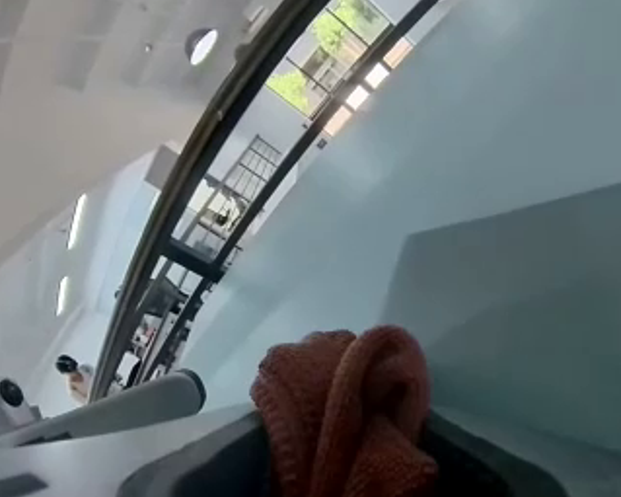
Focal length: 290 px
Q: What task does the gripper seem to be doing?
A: Wiping a surface
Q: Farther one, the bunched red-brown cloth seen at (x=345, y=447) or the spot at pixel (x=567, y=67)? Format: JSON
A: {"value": "spot at pixel (x=567, y=67)"}
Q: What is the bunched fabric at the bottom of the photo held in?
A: The fabric is held in the dark gripper.
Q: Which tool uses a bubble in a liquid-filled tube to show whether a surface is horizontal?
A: A spirit level
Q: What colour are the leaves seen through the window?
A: Green
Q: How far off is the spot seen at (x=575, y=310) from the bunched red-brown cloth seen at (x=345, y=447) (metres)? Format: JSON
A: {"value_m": 0.092}
